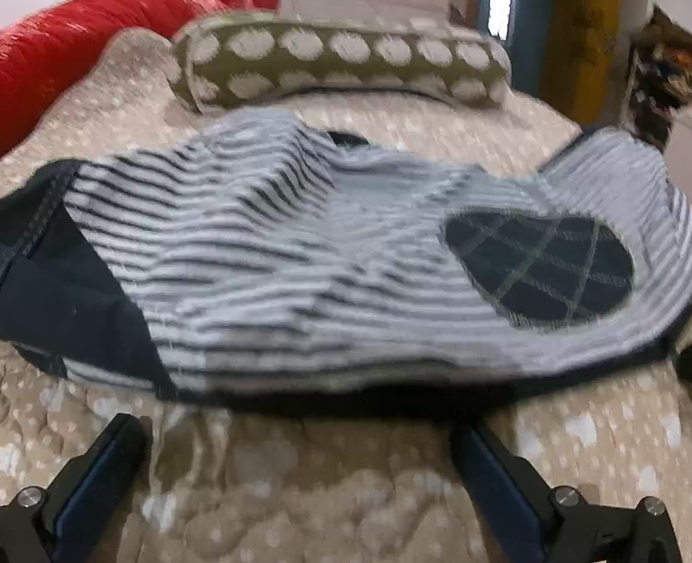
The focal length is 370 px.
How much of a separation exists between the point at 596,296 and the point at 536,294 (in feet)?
0.126

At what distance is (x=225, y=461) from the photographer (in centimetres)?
8.7

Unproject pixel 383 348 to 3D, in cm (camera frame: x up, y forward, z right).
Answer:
(-1.7, 9.4, 1.0)

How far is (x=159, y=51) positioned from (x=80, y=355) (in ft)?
1.944

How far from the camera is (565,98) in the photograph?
2146 millimetres

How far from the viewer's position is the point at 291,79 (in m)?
0.331

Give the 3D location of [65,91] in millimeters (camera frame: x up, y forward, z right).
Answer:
(271, 331, -362)

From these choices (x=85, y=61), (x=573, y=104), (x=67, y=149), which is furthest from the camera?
(x=573, y=104)

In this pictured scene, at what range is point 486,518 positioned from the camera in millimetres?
77

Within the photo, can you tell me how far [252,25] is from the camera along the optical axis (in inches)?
11.23

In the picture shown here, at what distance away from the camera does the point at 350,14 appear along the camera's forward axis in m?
1.621

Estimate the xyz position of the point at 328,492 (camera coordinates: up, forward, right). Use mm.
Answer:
(-55, 84, -3)

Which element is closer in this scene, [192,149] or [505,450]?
[505,450]

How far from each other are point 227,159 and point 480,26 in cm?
319.7

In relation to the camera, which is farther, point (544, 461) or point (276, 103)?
point (276, 103)

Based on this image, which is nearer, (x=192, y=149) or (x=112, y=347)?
(x=112, y=347)

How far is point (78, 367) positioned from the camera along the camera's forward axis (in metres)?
0.085

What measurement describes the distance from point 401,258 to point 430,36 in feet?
1.182

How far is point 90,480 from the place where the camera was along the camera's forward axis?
0.200 feet

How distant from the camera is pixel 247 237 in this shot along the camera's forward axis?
0.113 metres

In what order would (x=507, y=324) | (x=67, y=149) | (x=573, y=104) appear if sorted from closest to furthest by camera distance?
(x=507, y=324), (x=67, y=149), (x=573, y=104)

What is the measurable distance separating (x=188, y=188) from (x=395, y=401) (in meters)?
0.105

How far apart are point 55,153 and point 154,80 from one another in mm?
250
